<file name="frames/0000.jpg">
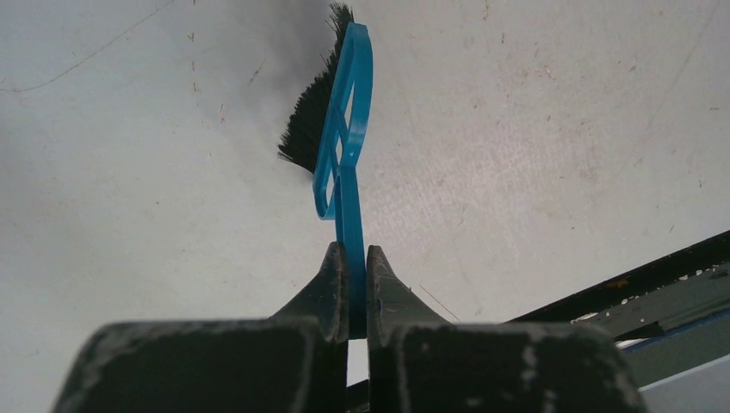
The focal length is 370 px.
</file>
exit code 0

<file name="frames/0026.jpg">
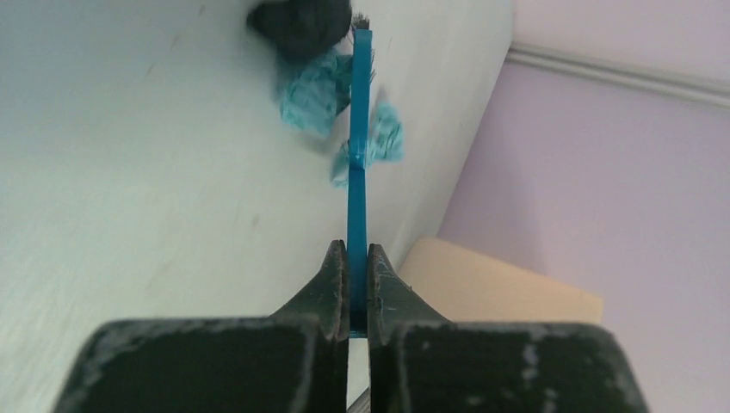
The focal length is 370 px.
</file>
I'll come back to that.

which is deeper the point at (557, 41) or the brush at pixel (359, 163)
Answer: the point at (557, 41)
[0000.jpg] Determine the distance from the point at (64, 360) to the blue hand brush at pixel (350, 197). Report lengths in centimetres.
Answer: 29.2 cm
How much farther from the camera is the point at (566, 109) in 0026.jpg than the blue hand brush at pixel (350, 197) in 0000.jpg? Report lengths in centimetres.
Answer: 55.1 cm
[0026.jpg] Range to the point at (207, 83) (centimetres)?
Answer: 14.7 cm
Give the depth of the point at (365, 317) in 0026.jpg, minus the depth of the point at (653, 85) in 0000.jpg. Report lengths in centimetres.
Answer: -14.8 cm
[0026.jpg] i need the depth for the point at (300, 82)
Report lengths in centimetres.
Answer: 18.7 cm
